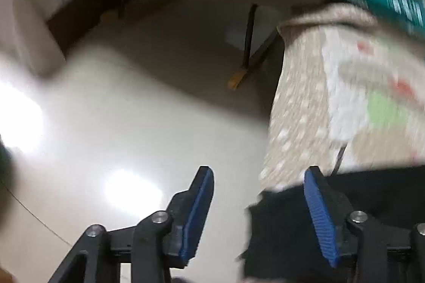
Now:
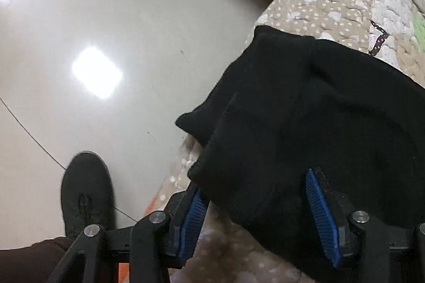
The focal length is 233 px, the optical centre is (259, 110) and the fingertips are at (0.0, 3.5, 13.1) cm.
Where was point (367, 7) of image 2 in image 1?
[325, 132]
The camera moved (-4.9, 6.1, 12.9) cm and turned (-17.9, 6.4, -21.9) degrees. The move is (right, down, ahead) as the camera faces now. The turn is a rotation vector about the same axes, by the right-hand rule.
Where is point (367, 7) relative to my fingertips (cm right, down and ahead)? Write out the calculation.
Match in image 1: (325, 132)
Lens distortion: too large to triangulate
Estimated depth ≈ 20.2 cm
Right of the camera ≈ 11.0 cm
Down from the camera ≈ -10.5 cm
Offset = (right, down, depth) − fingertips = (11.0, -10.5, 20.2) − (0.0, 3.5, 13.1) = (11.0, -14.0, 7.1) cm
Is that point where the fingertips would close? no
